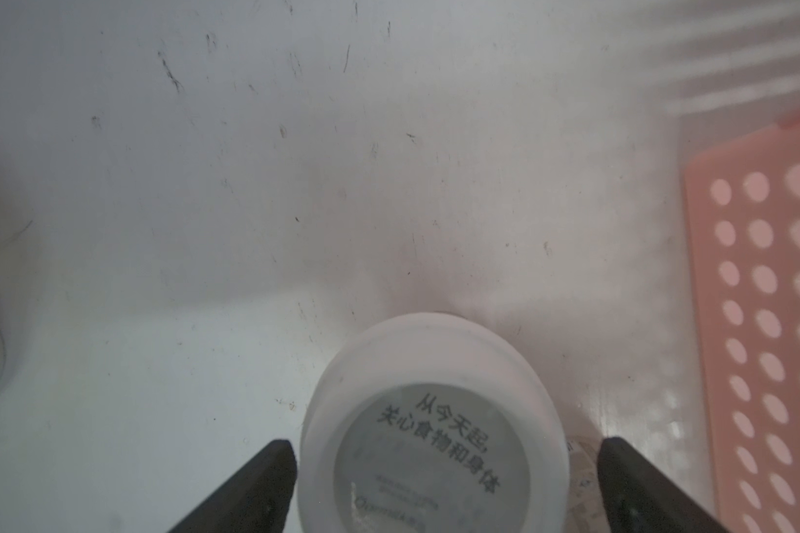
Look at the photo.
Question: Please state the horizontal and vertical adjustment that aligns the gripper's axis with the basket at pixel (x=787, y=302). Roughly is fine.
Answer: Right: 116 millimeters; up: 28 millimeters

Question: how far do I still have to push forward to be even with the basket at pixel (x=787, y=302)
Roughly is fine.
Answer: 25 millimeters

